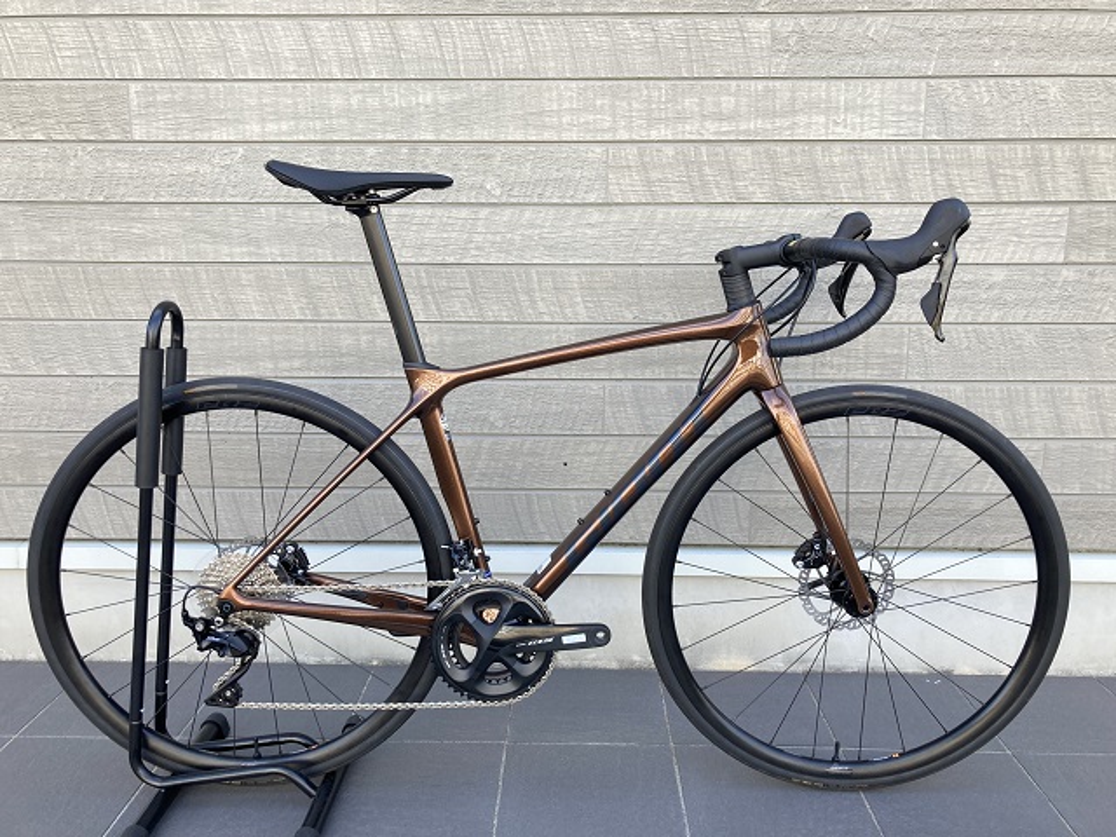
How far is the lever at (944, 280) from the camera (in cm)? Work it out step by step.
Opposite edges: (965, 222), (939, 342)
True span ≈ 15.5 cm
Span in the image = sqrt((965 - 939)^2 + (342 - 222)^2) = 123 px
Focal length ≈ 900 px
Distance = focal length * true span / span in the image = 900 * 15.5 / 123 = 113.4 cm
